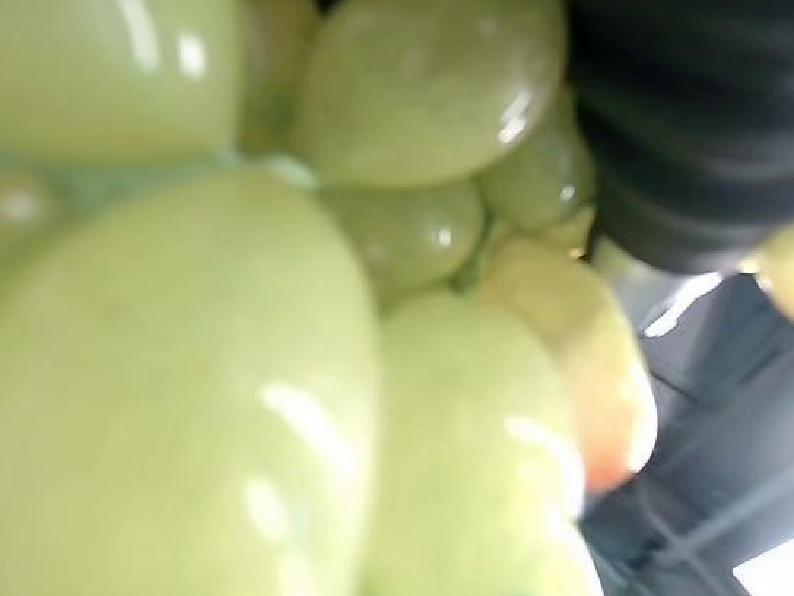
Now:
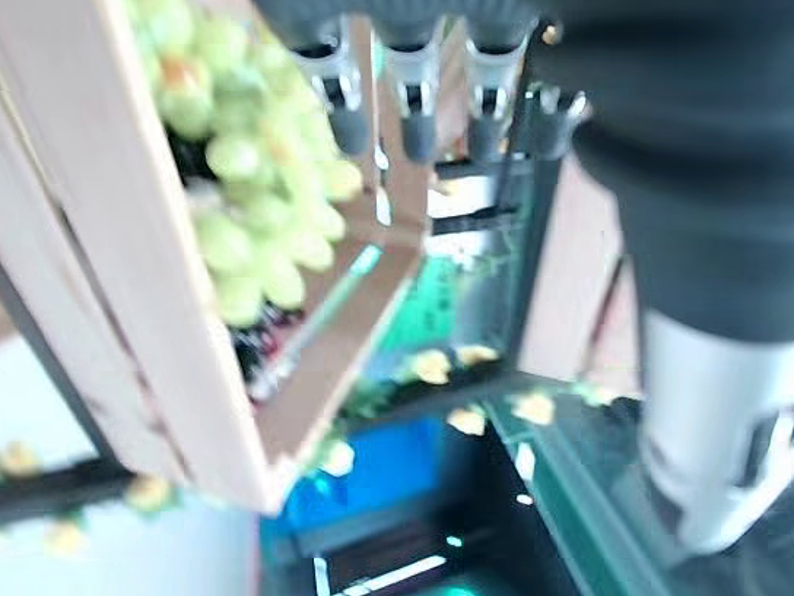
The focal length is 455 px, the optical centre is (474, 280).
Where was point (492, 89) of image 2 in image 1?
moved
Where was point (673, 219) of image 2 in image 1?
moved
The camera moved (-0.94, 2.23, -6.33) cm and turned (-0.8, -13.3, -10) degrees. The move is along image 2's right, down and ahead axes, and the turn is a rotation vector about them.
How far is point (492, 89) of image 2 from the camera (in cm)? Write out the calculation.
In image 1: it moved, so can't triangulate
Depth by eye ≈ 17.0 cm
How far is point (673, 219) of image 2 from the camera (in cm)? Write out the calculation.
In image 1: it moved, so can't triangulate
Depth by eye ≈ 8.4 cm
